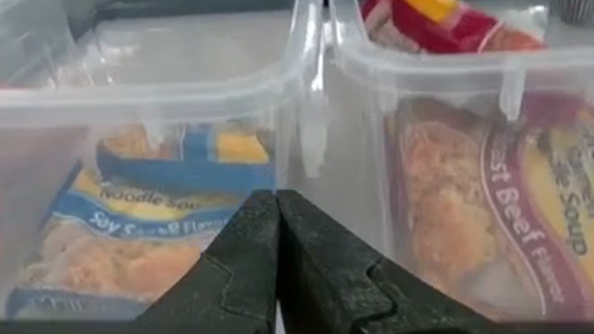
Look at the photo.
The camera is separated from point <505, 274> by 21.2 centimetres.
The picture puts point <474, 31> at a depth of 24.9 centimetres.
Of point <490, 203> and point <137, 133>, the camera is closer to point <137, 133>.
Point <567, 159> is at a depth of 18.2 centimetres.
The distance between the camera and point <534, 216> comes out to 19.7 centimetres.
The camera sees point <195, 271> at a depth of 7.1 centimetres.
